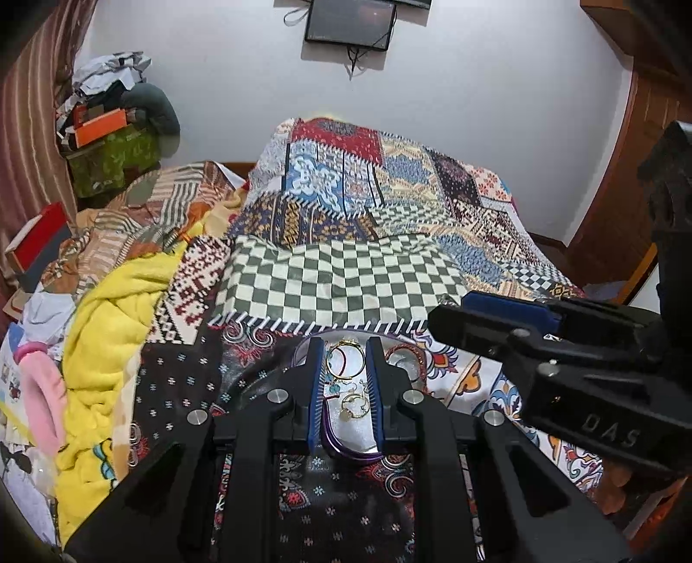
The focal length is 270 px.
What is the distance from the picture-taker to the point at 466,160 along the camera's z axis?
1.383 metres

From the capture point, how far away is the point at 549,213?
63.71 inches

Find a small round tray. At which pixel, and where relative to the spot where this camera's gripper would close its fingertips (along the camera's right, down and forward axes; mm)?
[346,449], offset (0, 67, 4)

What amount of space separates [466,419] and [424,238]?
0.328m

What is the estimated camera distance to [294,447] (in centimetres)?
6.6

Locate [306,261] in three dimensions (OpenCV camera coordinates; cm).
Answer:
(-4.0, -1.8, 26.6)

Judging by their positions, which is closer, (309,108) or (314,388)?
(314,388)

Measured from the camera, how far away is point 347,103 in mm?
1159

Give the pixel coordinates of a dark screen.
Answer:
[350, 21]

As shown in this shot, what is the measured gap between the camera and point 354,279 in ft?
0.882

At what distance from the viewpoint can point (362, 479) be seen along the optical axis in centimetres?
14.3

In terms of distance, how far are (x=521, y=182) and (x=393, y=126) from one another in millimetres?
985

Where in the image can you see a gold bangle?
(346, 359)

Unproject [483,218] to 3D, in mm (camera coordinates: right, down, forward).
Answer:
(355, -158, 612)

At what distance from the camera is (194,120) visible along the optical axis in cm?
111.0

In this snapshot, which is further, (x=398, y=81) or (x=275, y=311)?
(x=398, y=81)

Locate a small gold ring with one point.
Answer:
(354, 405)

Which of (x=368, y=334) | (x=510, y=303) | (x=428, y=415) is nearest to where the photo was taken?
(x=428, y=415)

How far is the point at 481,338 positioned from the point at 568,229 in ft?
8.256

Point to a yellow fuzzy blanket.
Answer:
(113, 328)

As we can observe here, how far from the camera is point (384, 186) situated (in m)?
0.572

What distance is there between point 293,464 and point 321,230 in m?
0.368
